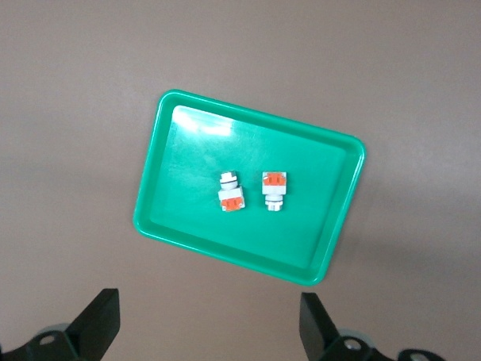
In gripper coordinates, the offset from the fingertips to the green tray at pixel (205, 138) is 31 mm to the left, 124 mm up and 368 mm forward.
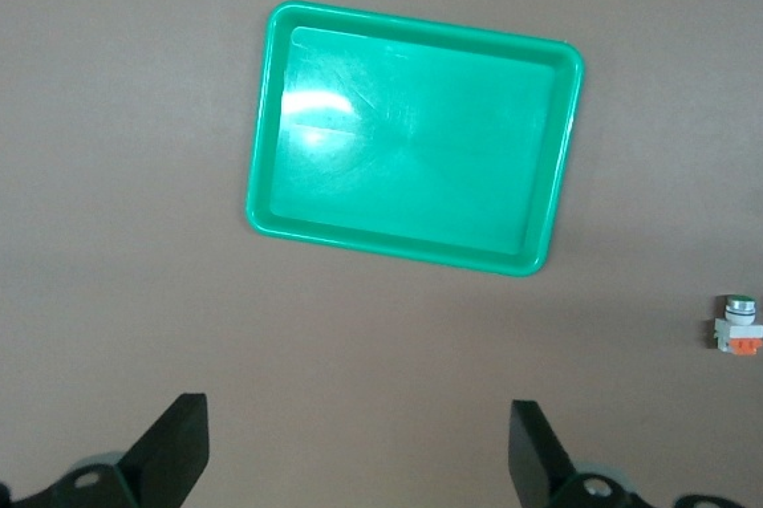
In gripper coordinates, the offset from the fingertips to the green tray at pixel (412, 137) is 32 mm to the right, 135 mm up and 425 mm forward.
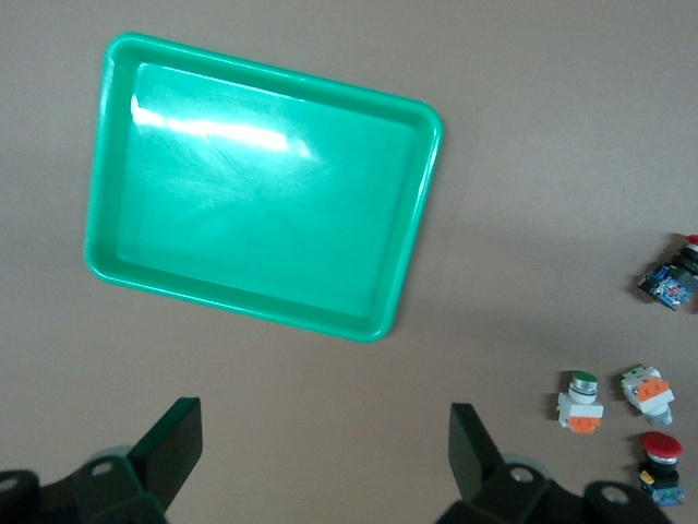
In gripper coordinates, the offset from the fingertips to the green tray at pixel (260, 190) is 89 mm to the left, 118 mm up and 298 mm forward.
